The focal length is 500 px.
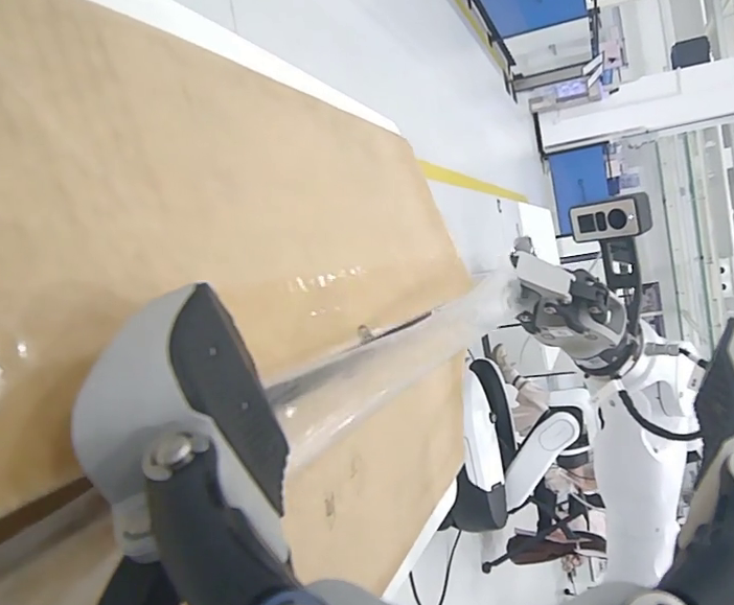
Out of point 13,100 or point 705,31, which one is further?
point 705,31

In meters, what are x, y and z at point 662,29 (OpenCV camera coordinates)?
(3.936, -3.745, 6.025)

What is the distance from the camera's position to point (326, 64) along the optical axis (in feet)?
6.616

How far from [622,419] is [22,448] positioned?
42.9 cm

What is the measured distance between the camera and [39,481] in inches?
4.42

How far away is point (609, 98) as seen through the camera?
6.593 metres

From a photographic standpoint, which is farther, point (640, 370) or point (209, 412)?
point (640, 370)

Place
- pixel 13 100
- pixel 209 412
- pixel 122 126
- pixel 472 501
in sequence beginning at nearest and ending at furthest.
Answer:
pixel 209 412, pixel 13 100, pixel 122 126, pixel 472 501

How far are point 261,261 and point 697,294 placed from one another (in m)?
8.140

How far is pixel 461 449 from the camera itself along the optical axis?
1.180ft

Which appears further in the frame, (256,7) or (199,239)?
(256,7)

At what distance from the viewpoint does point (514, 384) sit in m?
2.744

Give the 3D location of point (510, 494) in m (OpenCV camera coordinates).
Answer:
(0.606, 0.829, 2.065)

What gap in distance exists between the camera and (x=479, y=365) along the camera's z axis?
221.2 centimetres

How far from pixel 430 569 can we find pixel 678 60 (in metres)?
7.203

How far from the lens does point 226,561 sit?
7.4 cm

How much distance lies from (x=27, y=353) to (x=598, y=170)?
27.521 feet

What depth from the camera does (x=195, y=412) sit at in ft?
0.296

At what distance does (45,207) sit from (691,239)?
820.2 cm

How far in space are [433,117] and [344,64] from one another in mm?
1139

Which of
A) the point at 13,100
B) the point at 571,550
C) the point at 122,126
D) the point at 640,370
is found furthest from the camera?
the point at 571,550

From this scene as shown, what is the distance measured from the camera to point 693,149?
21.588ft

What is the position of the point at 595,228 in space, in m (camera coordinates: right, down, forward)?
(0.198, -0.066, 0.410)
